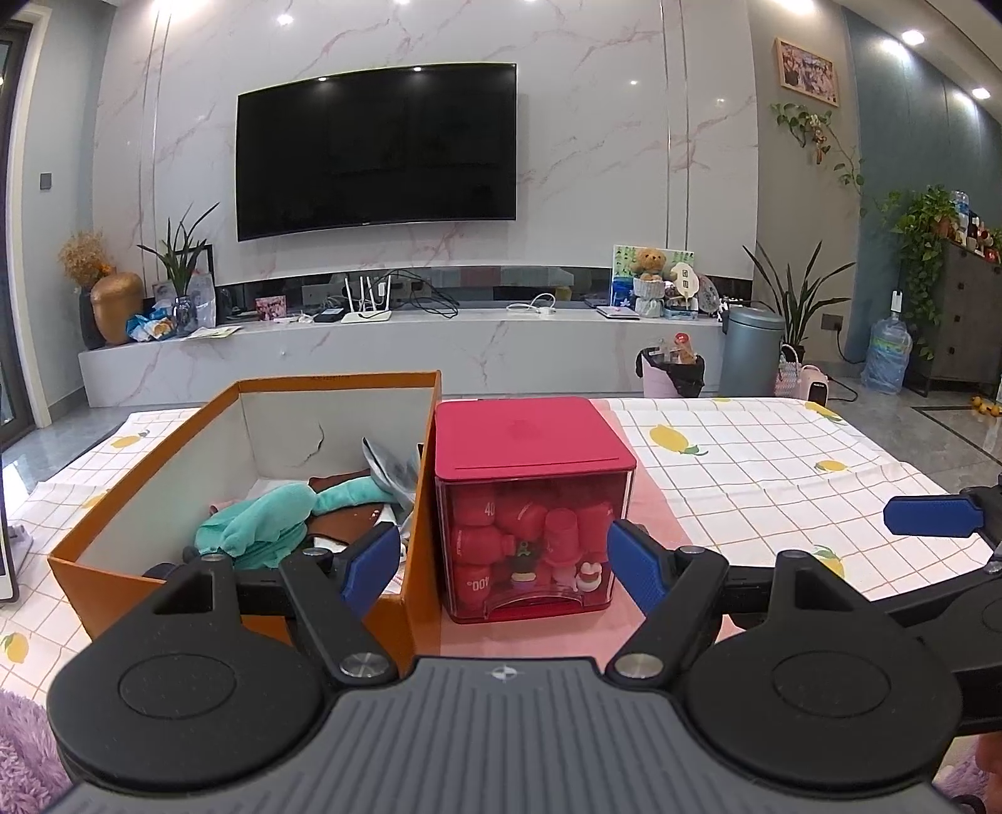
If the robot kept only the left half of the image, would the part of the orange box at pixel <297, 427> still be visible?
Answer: Yes
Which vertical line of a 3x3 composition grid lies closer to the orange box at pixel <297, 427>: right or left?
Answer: Left
